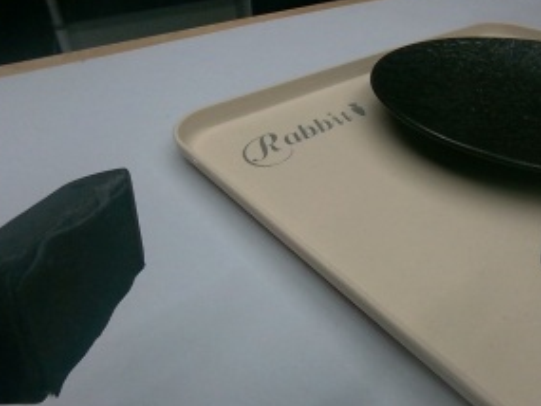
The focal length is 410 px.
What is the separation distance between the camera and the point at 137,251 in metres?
0.09

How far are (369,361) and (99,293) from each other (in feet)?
0.31

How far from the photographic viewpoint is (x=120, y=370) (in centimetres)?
14.2

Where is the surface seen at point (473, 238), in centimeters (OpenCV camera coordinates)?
(9.2, 1.6, 17.8)

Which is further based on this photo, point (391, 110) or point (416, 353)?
point (391, 110)

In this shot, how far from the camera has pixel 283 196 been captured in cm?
21.0

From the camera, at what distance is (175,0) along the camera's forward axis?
1648 mm

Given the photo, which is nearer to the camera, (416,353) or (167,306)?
(416,353)

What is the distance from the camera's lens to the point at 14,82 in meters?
0.36

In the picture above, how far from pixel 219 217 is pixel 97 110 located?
0.16 metres

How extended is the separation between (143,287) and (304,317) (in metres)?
0.07

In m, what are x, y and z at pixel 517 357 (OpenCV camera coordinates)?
(0.084, 0.053, 0.131)

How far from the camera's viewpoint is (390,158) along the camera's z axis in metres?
0.23

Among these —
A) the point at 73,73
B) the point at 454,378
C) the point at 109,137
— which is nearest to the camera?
the point at 454,378

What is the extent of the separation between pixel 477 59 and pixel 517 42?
4.2 centimetres

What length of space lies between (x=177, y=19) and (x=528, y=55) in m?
1.61

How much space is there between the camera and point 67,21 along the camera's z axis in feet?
4.90

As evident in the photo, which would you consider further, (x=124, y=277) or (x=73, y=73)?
(x=73, y=73)

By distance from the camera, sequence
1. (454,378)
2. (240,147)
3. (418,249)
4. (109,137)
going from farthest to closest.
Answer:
(109,137) → (240,147) → (418,249) → (454,378)

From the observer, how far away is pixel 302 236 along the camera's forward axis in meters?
0.18

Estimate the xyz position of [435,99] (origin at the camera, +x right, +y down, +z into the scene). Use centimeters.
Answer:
(11.0, -6.9, 26.5)

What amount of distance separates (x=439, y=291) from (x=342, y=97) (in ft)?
0.59

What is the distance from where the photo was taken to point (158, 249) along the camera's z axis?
0.19 metres
